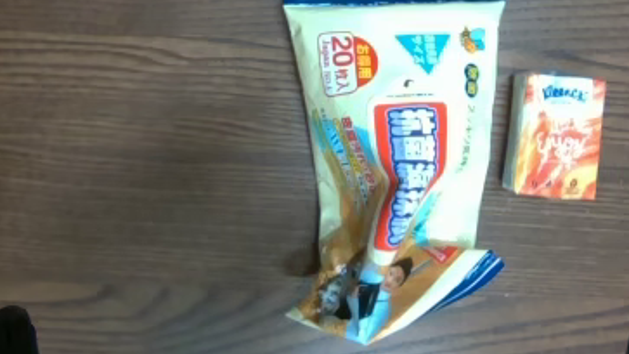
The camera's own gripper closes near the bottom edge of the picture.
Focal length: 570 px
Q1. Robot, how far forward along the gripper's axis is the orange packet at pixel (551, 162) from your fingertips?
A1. Something like 22.9 cm.

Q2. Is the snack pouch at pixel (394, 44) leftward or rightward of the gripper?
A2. I'm going with right.

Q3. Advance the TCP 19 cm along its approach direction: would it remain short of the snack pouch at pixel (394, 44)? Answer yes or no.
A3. yes

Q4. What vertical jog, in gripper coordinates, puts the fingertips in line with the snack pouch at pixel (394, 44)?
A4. Go 2.2 cm down.

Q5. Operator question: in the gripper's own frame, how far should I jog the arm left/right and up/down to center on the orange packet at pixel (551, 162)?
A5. You'd move 14.0 cm right and 8.9 cm down.

